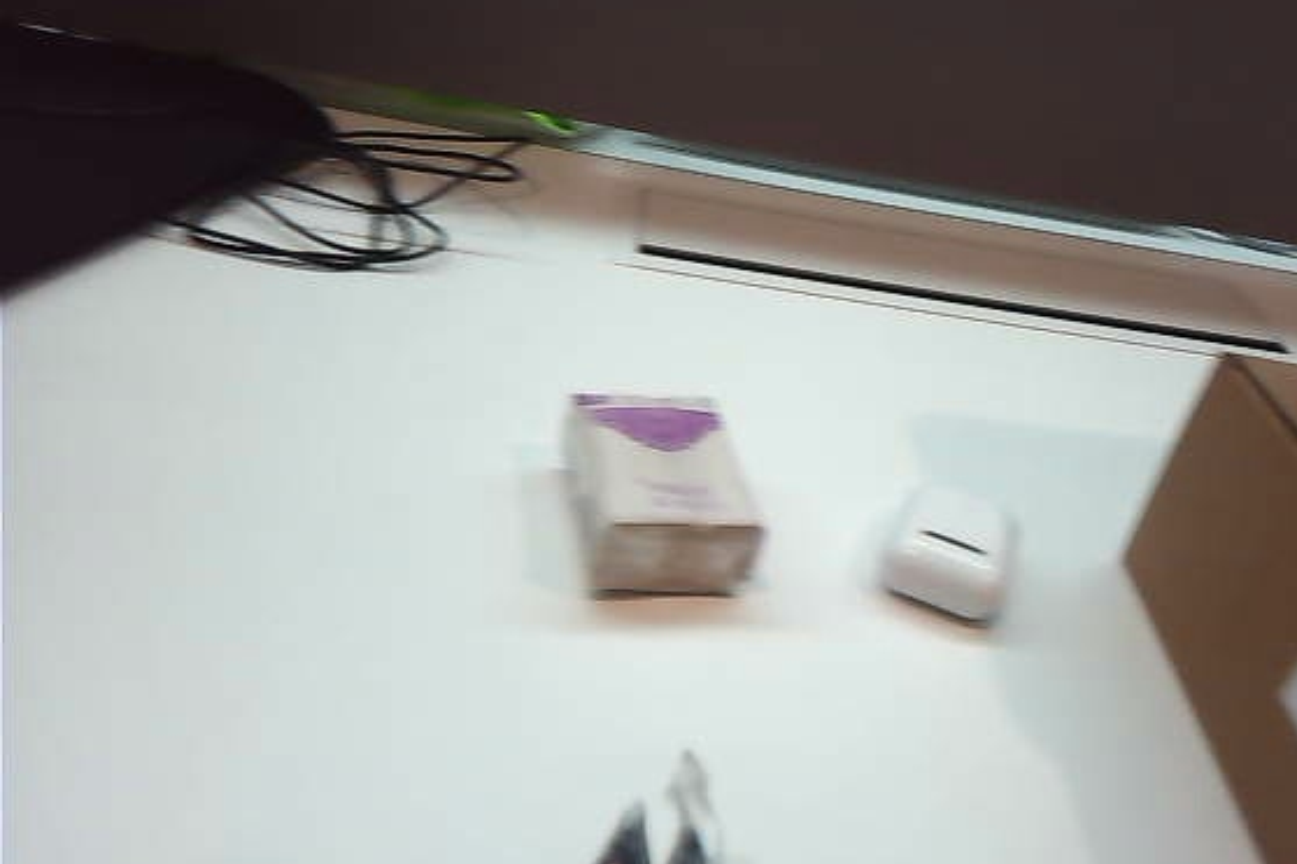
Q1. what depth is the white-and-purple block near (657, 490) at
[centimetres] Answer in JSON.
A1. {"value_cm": 31.9}

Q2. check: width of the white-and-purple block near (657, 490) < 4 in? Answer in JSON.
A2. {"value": true}

